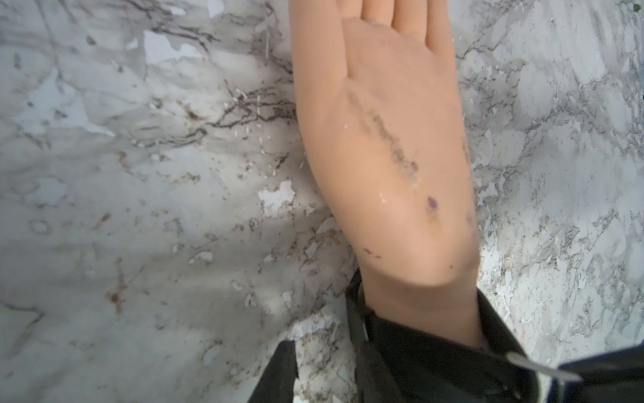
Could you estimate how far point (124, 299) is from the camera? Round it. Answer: 8 cm
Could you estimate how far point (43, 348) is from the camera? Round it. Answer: 7 cm
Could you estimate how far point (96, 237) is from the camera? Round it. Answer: 8 cm
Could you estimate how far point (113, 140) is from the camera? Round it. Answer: 8 cm
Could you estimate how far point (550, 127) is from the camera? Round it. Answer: 24 cm
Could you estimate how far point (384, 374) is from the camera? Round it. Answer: 8 cm
